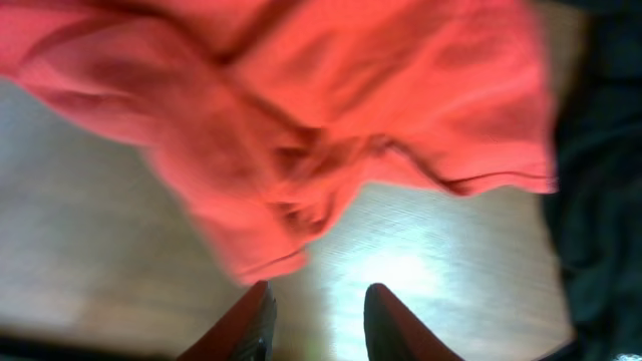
Input: Which side would I find the red fabric at [284, 100] on relative to my fingers, left or right?
Output: The answer is left.
Input: Up or down in my own frame, to aim at the red fabric at [284, 100]?
Output: Shift up, then it points at the red fabric at [284, 100].
Input: In this picture, how far from the camera is the cloth at [594, 209] (inches)?
Output: Roughly 10.1 inches from the viewpoint.
Input: Robot, how far forward along the approach axis is the red fabric at [284, 100] from your fingertips (inches)?
Output: 5.8 inches forward.
Input: Before grasping the cloth at [594, 209], should you move the gripper right? (Y/N)
Output: Y
